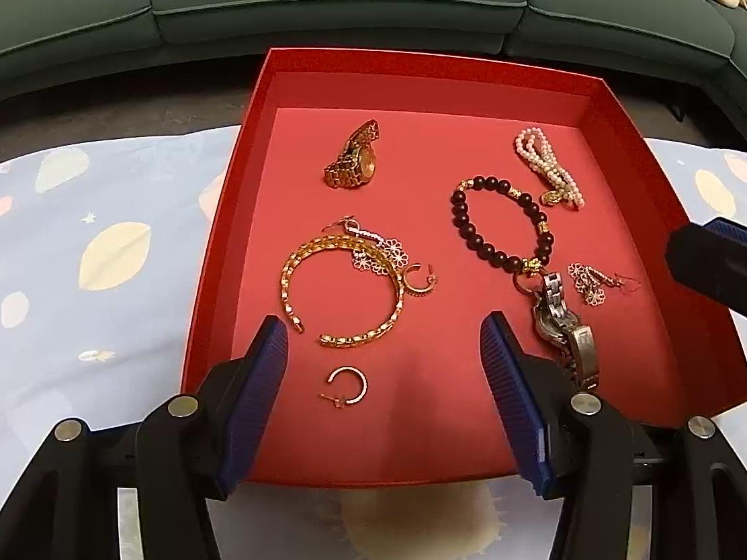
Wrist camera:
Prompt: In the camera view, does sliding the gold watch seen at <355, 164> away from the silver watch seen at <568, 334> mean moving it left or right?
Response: left

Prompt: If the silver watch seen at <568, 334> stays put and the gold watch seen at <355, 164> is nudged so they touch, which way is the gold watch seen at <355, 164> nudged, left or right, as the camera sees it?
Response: right

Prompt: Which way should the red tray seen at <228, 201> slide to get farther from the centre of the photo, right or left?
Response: left

